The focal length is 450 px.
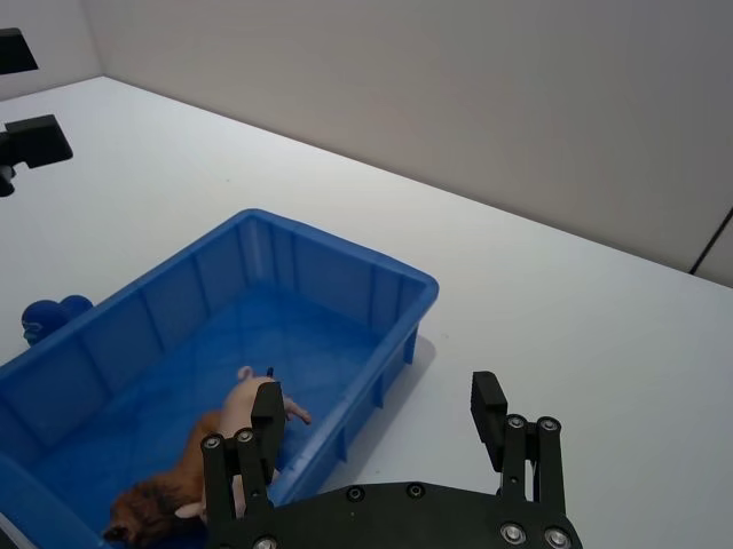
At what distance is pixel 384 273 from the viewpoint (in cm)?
33.7

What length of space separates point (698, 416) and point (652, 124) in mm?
259

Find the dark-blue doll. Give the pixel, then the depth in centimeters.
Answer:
[46, 317], 32.0 centimeters

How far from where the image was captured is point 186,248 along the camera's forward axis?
13.23 inches

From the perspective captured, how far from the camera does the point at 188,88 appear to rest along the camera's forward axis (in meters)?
0.720

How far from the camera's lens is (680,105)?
1.287 feet

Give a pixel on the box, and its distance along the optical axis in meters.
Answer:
(345, 245), 0.350 meters

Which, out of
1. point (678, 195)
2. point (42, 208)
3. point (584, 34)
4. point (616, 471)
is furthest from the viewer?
point (42, 208)

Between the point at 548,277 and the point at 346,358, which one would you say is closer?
the point at 346,358

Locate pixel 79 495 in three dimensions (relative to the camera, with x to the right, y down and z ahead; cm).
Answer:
(-16.9, 13.1, 26.5)

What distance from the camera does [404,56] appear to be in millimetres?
503

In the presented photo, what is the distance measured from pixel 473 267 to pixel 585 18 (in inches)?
9.54

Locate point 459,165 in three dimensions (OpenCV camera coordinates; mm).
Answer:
(115, -132, 542)

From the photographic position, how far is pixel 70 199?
1.654ft

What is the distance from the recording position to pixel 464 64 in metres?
0.474

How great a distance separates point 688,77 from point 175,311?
0.462 m

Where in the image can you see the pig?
[246, 405]

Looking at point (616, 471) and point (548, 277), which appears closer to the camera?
point (616, 471)

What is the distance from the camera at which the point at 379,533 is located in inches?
4.01

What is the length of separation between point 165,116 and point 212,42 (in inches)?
5.23
